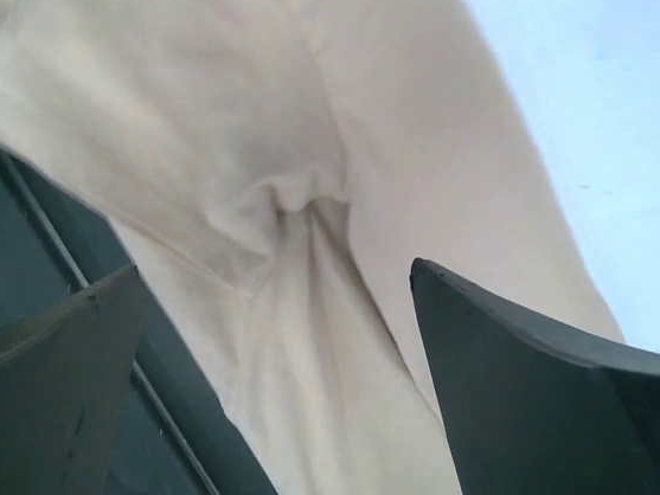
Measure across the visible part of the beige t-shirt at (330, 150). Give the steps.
Real span ≈ 23.8 cm
Edge pixels: (160, 298), (473, 28)
Span in pixels = √((473 - 160)² + (298 - 28)²) = 413 px
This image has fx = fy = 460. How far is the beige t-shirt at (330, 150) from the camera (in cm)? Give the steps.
Distance from the camera = focal length · real span / span in pixels = 460 · 23.8 / 413 = 26.5 cm
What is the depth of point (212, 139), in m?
0.25
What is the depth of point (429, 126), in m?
0.27
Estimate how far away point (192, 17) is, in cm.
24.6
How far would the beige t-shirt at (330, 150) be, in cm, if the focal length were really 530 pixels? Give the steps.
Distance from the camera = focal length · real span / span in pixels = 530 · 23.8 / 413 = 30.5 cm
